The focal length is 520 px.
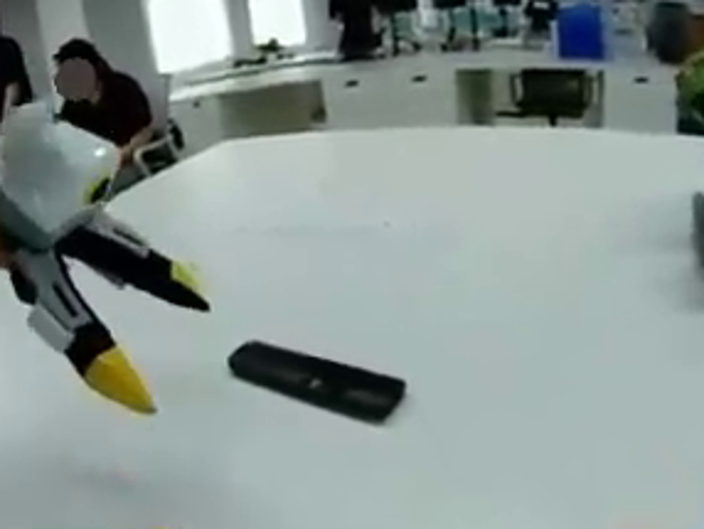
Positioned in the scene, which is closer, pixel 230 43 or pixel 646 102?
pixel 646 102

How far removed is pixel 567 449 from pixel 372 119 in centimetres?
256.3

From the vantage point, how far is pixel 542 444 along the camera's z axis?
0.297 metres

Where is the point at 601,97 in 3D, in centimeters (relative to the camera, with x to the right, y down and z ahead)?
(124.0, -86.0, 230.5)

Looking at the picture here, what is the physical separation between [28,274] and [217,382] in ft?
0.593

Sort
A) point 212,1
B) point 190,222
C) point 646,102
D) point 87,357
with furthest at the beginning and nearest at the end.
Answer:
point 212,1 → point 646,102 → point 190,222 → point 87,357

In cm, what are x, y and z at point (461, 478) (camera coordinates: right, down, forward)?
(6.4, 12.7, 28.6)

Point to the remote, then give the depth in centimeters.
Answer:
(316, 380), 37.4 centimeters

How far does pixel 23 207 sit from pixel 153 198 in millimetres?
729

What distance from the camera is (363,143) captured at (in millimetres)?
1078

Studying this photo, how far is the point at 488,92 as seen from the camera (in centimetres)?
303.9

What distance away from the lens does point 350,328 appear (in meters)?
0.453

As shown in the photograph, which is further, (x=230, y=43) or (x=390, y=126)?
(x=230, y=43)

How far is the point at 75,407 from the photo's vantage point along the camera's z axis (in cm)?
40.0

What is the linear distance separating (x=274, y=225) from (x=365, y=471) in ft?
1.506

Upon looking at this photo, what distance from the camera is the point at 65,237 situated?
1.079ft

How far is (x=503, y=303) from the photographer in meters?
0.451

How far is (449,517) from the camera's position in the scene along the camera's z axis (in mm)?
262

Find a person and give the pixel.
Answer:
(92, 92)
